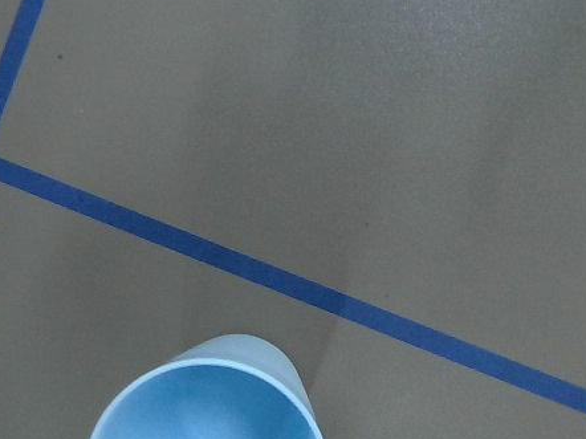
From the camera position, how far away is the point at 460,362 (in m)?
0.27

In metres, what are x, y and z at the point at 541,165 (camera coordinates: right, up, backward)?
(0.106, 0.023, -0.263)

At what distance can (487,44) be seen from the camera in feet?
0.86

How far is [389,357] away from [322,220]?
6.7cm

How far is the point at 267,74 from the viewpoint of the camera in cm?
26.6

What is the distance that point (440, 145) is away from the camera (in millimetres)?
264

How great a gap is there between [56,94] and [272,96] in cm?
9.6

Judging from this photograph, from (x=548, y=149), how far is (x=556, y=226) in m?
0.03

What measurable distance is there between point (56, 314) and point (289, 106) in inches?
5.50

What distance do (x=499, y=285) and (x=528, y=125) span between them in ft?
0.23

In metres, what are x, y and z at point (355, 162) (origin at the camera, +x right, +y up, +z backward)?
(0.027, 0.025, -0.266)

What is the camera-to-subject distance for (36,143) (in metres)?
0.27

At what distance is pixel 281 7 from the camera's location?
264 millimetres

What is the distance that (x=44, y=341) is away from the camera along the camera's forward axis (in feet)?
0.90

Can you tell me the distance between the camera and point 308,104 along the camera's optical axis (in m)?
0.27

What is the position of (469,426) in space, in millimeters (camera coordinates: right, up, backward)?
(77, -91, -270)

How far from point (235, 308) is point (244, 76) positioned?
0.10 m

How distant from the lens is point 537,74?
261 mm
